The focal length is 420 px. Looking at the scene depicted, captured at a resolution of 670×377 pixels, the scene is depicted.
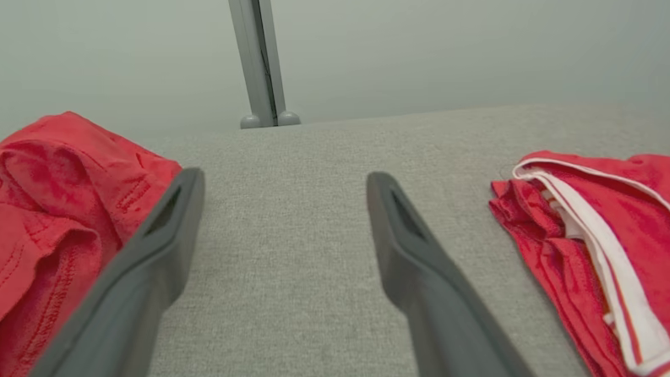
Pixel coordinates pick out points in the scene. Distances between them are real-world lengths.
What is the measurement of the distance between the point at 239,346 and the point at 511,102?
25.64 inches

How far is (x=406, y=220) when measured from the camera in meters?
0.09

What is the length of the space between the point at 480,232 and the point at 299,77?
49.3 centimetres

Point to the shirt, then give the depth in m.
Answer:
[664, 282], 0.230 m

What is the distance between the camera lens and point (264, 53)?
689mm

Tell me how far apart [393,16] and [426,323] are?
640 millimetres

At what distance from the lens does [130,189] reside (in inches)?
8.13

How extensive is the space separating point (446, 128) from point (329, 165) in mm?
129

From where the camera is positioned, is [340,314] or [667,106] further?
[667,106]

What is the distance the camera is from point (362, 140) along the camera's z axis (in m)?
0.40

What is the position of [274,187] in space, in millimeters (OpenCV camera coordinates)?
(-50, -2, 337)

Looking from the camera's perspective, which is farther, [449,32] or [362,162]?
[449,32]

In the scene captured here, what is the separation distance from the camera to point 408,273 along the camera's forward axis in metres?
0.08

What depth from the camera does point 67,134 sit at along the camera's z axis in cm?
19.2

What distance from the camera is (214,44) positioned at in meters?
0.66

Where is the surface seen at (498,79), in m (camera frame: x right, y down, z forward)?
(0.267, -0.180, 0.699)

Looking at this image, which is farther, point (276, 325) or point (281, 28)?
point (281, 28)

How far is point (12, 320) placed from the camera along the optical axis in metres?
0.18
